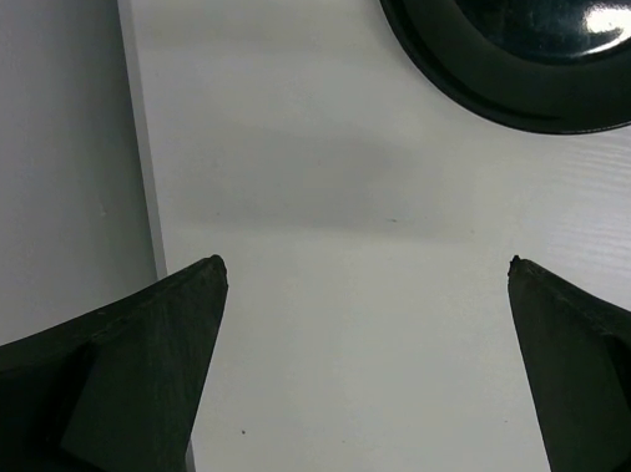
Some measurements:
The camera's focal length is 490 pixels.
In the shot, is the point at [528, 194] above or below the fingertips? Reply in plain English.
In the shot, the point at [528, 194] is above the fingertips.
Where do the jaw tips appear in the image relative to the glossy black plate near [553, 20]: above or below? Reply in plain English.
The jaw tips appear below the glossy black plate near [553, 20] in the image.
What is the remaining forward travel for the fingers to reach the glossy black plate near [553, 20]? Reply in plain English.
Looking down the gripper's axis, the fingertips are behind the glossy black plate by 9.0 centimeters.
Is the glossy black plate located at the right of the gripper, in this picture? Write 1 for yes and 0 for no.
1
